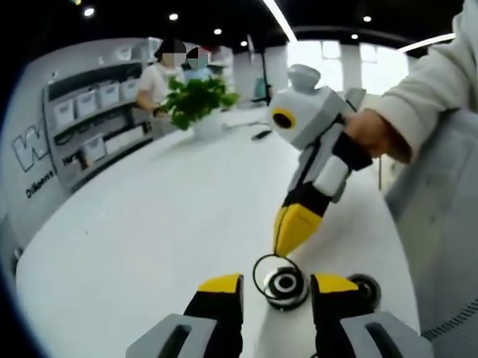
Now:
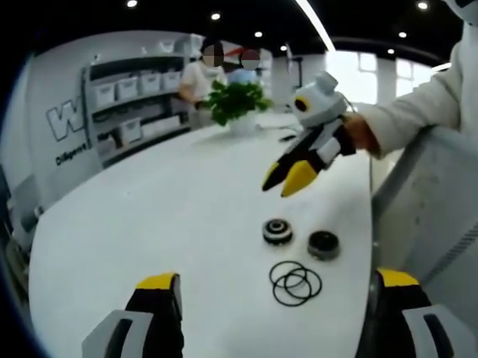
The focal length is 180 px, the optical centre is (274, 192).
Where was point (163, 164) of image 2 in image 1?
[123, 186]
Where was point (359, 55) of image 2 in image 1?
[321, 43]
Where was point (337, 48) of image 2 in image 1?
[298, 38]
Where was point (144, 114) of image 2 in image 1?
[106, 129]
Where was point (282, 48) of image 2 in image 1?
[242, 44]
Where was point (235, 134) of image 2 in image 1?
[200, 138]
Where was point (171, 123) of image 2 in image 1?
[134, 134]
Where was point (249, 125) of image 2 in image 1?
[215, 126]
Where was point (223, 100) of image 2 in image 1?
[183, 100]
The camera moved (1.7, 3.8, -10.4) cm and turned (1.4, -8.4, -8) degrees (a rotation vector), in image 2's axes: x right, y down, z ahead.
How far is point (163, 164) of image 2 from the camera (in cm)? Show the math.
In image 1: (123, 186)
Lens distortion: too large to triangulate
Depth ≈ 59.9 cm
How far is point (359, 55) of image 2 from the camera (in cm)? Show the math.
In image 1: (321, 43)
Lens distortion: too large to triangulate
Depth ≈ 341.6 cm
